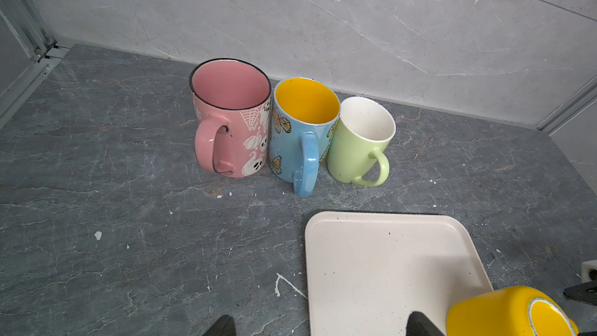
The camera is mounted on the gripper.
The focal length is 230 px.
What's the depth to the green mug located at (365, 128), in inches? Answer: Somewhere near 14.3 in.
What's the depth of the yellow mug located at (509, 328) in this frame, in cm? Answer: 22.6 cm.
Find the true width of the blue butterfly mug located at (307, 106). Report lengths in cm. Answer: The blue butterfly mug located at (307, 106): about 7.7 cm.
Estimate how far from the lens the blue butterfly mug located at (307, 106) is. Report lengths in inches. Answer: Approximately 13.0 in.
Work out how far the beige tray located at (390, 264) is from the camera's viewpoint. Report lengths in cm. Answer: It's about 32.7 cm away.
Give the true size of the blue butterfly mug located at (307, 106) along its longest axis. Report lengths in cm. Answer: Best guess, 14.6 cm.
